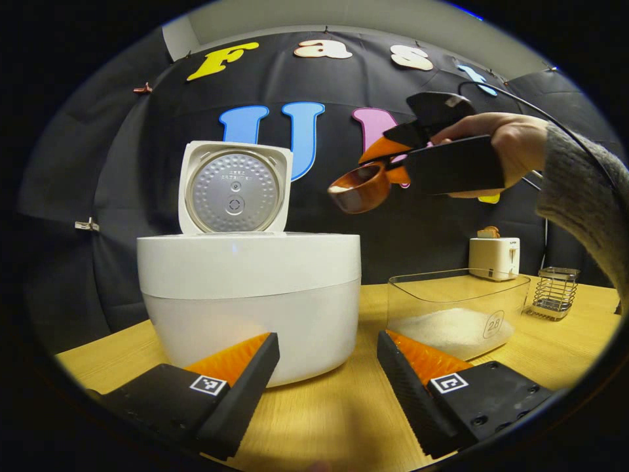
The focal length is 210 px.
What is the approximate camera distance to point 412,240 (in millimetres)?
649

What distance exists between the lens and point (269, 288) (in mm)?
148

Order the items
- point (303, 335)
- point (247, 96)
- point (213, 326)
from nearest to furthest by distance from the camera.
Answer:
point (213, 326)
point (303, 335)
point (247, 96)

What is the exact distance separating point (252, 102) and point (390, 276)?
80.8cm

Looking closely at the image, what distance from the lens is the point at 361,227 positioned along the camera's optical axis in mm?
632

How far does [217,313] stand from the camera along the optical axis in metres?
0.131

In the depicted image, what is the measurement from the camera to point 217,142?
0.347m

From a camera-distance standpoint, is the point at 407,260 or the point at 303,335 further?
the point at 407,260

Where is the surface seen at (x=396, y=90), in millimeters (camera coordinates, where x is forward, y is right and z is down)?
(532, 275, -592)

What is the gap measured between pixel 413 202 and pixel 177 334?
0.679 metres

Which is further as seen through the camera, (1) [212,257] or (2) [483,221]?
(2) [483,221]

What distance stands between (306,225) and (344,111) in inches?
16.75

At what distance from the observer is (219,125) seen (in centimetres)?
53.5

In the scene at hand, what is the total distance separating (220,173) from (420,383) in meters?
0.437

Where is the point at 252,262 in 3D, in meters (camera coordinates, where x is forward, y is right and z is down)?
(0.142, -0.044, 0.021)

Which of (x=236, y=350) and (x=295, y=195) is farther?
(x=295, y=195)

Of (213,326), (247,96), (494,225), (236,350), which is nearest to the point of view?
(236,350)

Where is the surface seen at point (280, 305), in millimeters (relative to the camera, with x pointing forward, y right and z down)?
(151, -27, 60)

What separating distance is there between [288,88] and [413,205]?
60.1 centimetres

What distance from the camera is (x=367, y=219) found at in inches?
24.64

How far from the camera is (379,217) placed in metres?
0.626

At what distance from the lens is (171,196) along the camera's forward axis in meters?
0.573

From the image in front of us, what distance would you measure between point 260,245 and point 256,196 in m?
0.286
